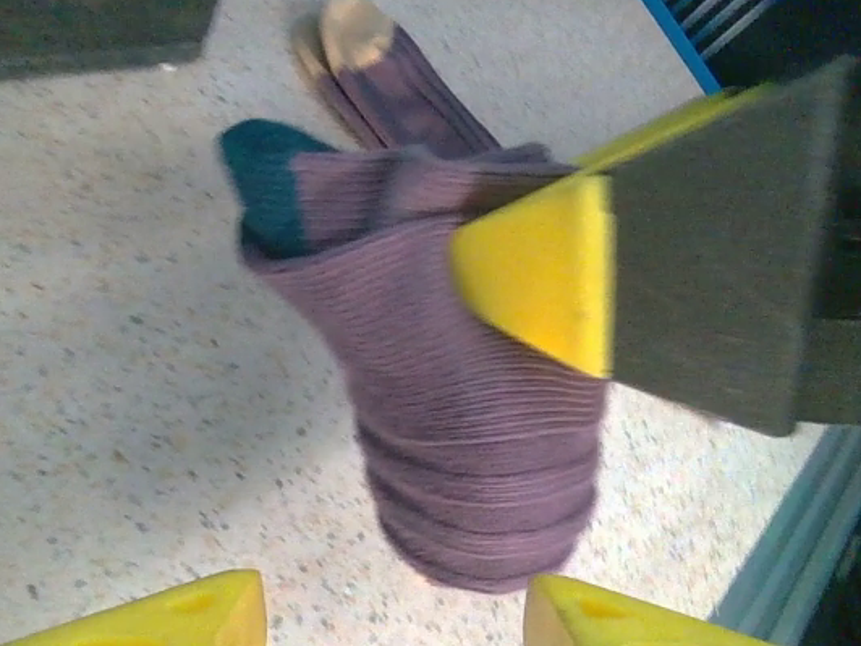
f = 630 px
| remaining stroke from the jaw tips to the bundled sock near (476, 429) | 4.2 centimeters |
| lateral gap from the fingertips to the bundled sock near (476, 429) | right 1.6 centimeters |
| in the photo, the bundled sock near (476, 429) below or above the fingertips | above |
